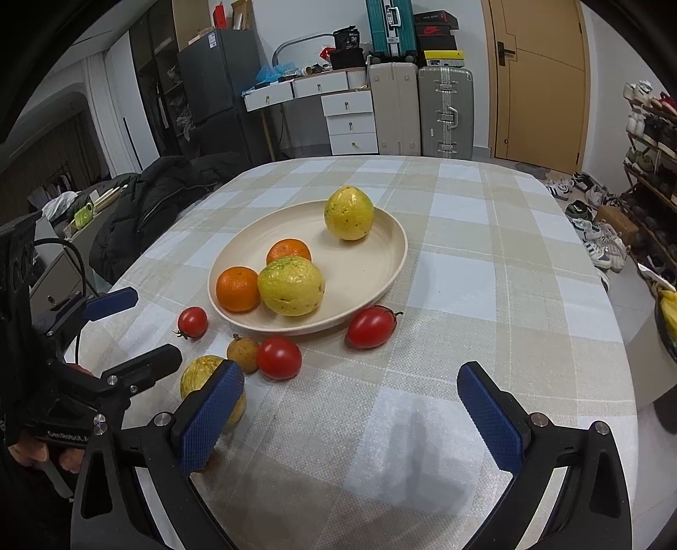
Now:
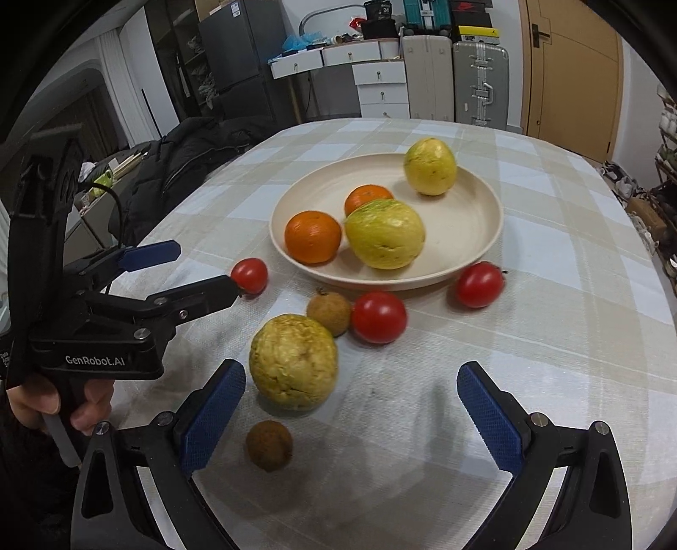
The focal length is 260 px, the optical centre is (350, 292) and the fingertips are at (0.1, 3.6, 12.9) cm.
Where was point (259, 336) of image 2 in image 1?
[185, 371]
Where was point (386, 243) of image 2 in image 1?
[283, 297]
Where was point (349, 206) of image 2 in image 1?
[269, 260]
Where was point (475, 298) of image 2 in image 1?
[366, 340]
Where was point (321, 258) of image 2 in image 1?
[245, 307]
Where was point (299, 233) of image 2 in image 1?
[225, 288]
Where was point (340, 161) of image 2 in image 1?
[281, 210]
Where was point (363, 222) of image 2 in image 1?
[266, 279]
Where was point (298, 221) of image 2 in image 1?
[225, 276]
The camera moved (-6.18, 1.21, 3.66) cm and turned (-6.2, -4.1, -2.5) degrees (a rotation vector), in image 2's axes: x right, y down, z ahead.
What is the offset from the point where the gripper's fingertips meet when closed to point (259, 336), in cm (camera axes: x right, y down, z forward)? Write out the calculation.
In image 1: (185, 371)
Lens distortion: too large to triangulate
Estimated depth ~ 13.1 cm
Right of the camera ~ -4.9 cm
Down from the camera ~ 2.3 cm
Offset = (right, down, depth) - fingertips = (-4.9, 2.3, 13.1) - (0.1, 3.6, 12.9) = (-5.0, -1.3, 0.2) cm
Is that point where the fingertips would close? maybe
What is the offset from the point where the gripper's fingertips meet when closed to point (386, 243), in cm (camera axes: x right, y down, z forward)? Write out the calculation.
In image 1: (283, 297)
Lens distortion: small
Without the rotation = (283, 297) rotated by (6.2, 4.1, 2.5) degrees = (303, 266)
Parallax in x = 303 - 386 = -83 px
Pixels from centre = 303 - 350 = -47 px
Depth = (focal length * move right - pixels from centre * move ahead) / parallax = (260 * (-6.18) - (-47) * 3.66) / (-83) = (-1606.8 - (-172.02)) / (-83) = -1434.78 / (-83) = 17.3 cm
Right of the camera = (x - centre x) * depth / focal length = (386 - 350) * 17.3 / 260 = 2.4 cm
Down from the camera = (y - centre y) * depth / focal length = (243 - 292) * 17.3 / 260 = -3.3 cm
Offset = (right, down, depth) - fingertips = (2.4, -3.3, 17.3) - (0.1, 3.6, 12.9) = (2.3, -6.9, 4.4) cm
Is that point where the fingertips would close? no
